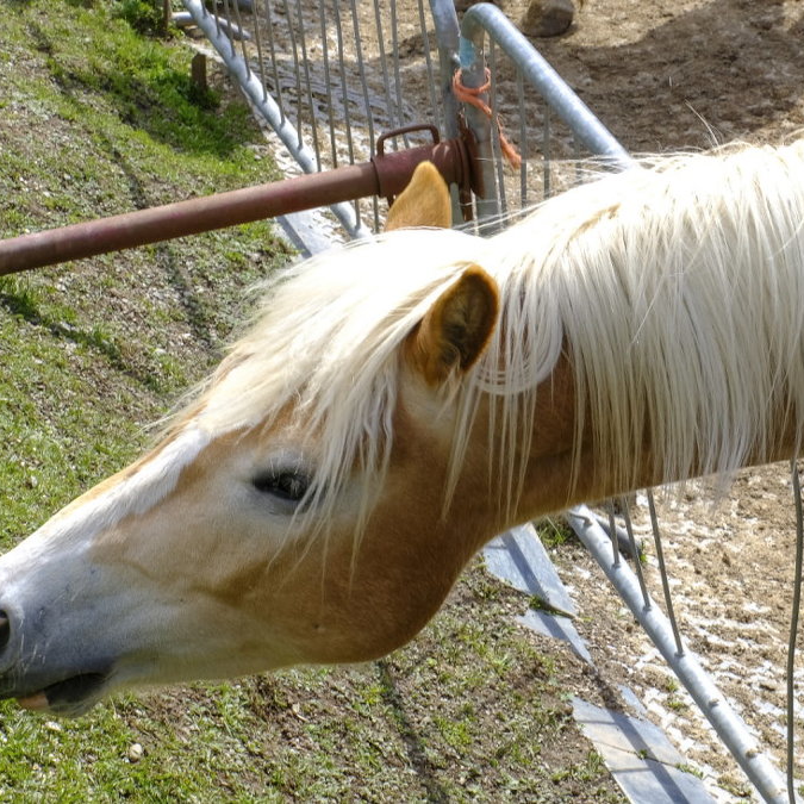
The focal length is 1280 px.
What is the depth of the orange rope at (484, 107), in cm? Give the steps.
Edges: (484, 70), (520, 168)
Physical span ≈ 30.9 cm
Span in pixels = √((520 - 484)² + (168 - 70)²) = 104 px
Distance = focal length · physical span / span in pixels = 1280 · 30.9 / 104 = 380.3 cm
